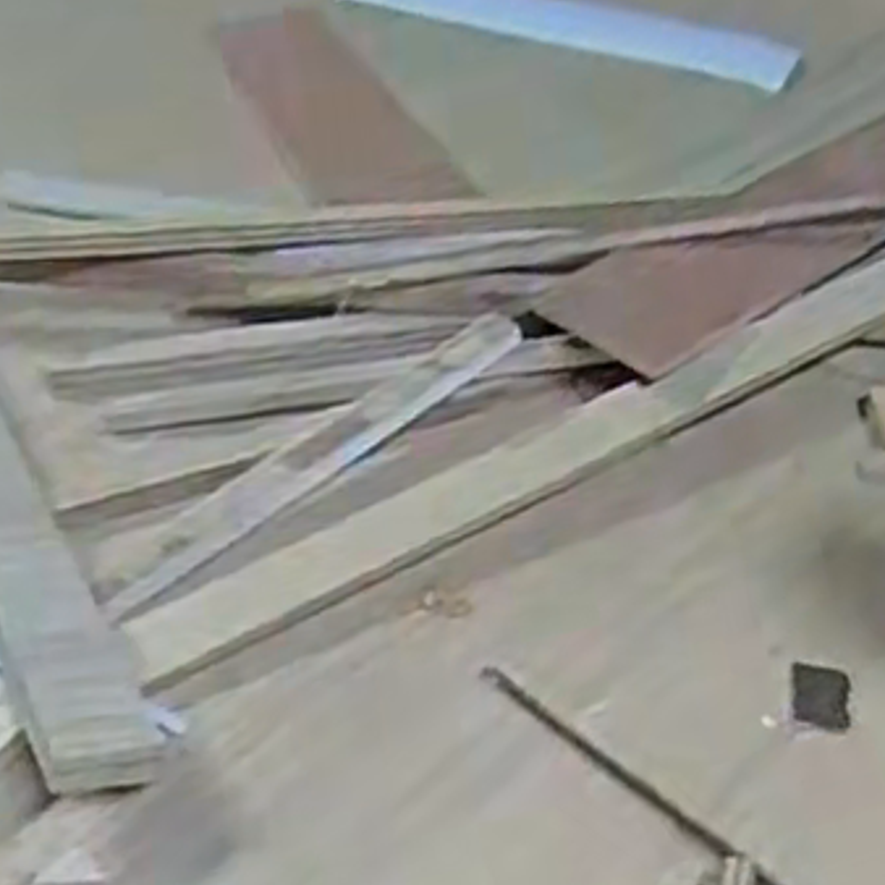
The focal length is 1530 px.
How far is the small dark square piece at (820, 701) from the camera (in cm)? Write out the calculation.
Endpoints: (820, 665), (820, 729)
Physical size ≈ 2.6 cm
Apparent size = 729 - 665 = 64 px
Depth = focal length · physical size / apparent size = 1530 · 2.6 / 64 = 62.2 cm
